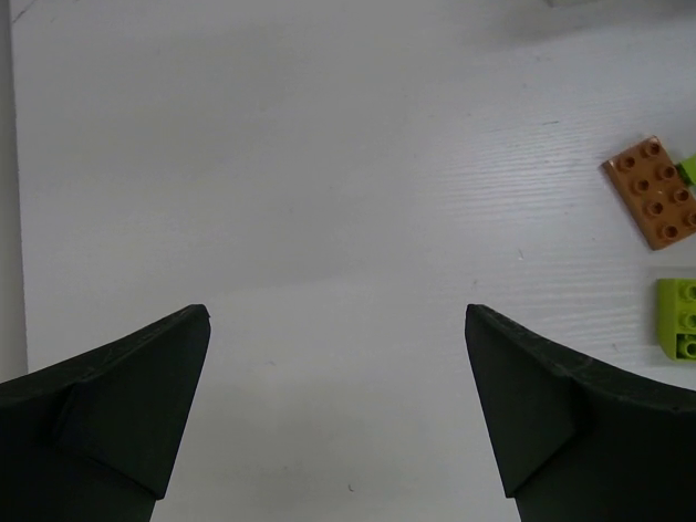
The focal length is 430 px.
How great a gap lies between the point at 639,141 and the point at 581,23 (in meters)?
0.085

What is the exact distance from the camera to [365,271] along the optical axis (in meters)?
0.293

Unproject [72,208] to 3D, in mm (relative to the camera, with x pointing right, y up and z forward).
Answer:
(-211, 40, 331)

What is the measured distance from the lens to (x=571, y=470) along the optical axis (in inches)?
3.10

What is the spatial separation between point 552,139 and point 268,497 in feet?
1.004

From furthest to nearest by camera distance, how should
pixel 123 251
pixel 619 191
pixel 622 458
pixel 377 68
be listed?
pixel 123 251 > pixel 377 68 > pixel 619 191 > pixel 622 458

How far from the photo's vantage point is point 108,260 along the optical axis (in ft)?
1.061

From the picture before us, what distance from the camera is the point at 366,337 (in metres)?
0.290

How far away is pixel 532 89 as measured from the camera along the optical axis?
0.282 meters

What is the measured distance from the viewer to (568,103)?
0.278 metres

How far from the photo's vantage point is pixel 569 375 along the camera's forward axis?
8.3 cm

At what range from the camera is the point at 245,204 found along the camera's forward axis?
0.309 meters

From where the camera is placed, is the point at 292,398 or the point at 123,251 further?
the point at 123,251

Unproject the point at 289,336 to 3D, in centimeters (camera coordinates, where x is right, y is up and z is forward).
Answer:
(-4.0, -5.2, 29.9)

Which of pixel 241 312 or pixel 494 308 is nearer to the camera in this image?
pixel 494 308

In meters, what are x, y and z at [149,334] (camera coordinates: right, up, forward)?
(-0.052, -0.019, 0.114)

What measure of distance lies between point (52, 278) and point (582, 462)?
370 mm

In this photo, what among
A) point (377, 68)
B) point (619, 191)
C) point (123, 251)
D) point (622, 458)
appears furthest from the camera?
point (123, 251)

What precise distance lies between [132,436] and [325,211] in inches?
8.51

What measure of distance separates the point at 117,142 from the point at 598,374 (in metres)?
0.350

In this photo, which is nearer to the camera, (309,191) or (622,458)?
(622,458)

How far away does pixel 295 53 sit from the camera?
12.18 inches

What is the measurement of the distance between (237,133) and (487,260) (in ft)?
0.644
